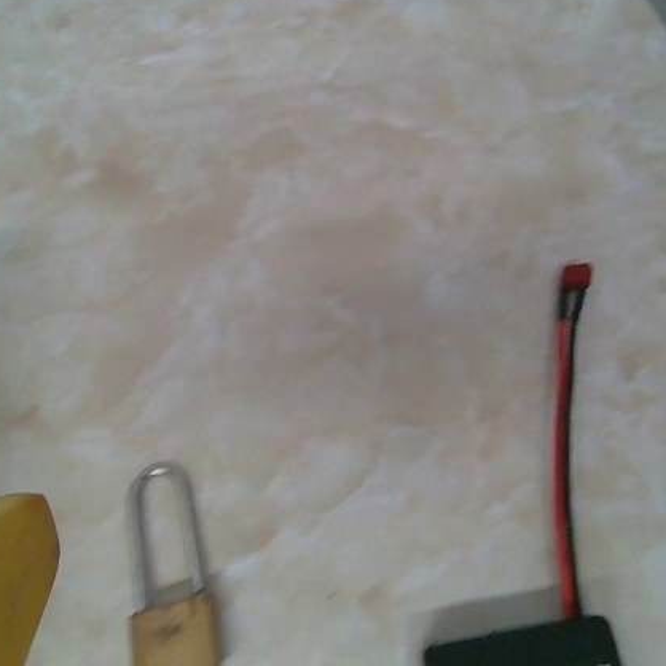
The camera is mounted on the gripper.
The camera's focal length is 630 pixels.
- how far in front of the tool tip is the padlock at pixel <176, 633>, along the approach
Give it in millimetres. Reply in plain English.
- Depth-wise, along the approach, the padlock at pixel <176, 633> lies in front of the fingers by 78 mm.
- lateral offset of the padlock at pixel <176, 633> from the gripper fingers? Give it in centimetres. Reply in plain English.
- The sideways correction needed to align the end effector with the padlock at pixel <176, 633> is 6.6 cm to the left.
